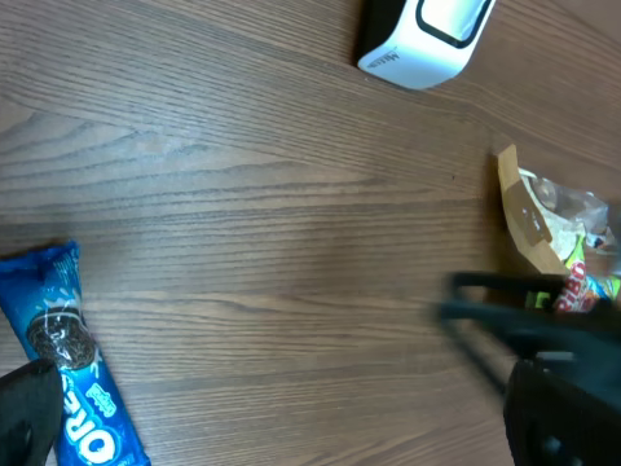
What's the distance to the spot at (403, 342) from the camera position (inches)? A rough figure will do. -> 19 inches from the camera.
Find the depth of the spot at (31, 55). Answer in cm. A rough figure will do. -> Approximately 26 centimeters.
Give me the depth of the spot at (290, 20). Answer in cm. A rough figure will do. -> The camera is 35 centimeters from the spot at (290, 20).
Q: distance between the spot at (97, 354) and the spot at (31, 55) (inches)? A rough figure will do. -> Estimated: 8 inches.
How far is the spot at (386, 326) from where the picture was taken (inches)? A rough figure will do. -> I'd say 18 inches.
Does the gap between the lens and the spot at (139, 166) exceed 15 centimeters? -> yes
